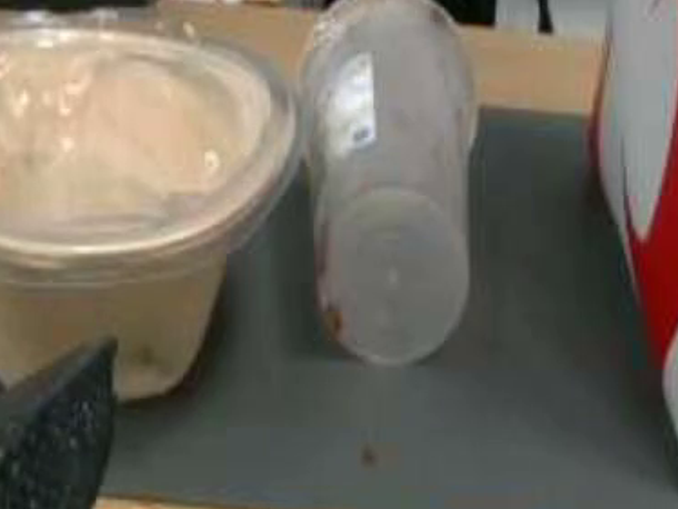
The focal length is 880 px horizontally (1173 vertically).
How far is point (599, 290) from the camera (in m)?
0.402
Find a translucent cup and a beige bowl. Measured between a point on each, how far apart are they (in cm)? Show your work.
Translucent cup: pixel (385, 87), depth ≈ 37.0 cm
Beige bowl: pixel (77, 174), depth ≈ 38.2 cm
Difference across the image ≈ 13.7 cm
Depth difference = 38.2 - 37.0 = 1.2 cm
Distance = √(difference across the image² + depth difference²) = √(13.7² + 1.2²) = 13.8 cm
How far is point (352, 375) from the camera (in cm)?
33.1
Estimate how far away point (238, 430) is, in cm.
29.5
